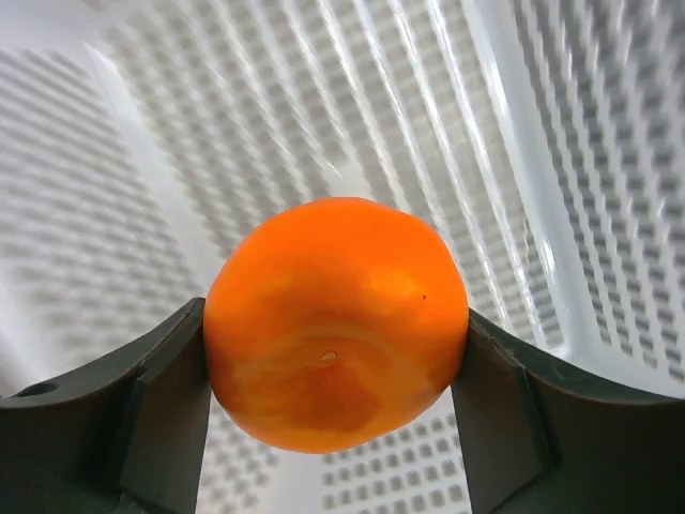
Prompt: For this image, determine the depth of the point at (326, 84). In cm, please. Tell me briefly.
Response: Close to 21.0 cm.

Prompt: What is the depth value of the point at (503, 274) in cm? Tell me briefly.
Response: Maybe 23.8 cm.

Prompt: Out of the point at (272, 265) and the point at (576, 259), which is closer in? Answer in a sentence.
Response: The point at (272, 265) is closer.

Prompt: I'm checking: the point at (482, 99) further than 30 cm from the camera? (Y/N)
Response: N

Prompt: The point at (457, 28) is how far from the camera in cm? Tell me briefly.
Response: Depth: 19.9 cm.

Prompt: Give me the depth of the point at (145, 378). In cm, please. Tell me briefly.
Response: About 8.3 cm from the camera.

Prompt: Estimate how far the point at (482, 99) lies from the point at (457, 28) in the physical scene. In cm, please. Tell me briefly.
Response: Approximately 3.5 cm.

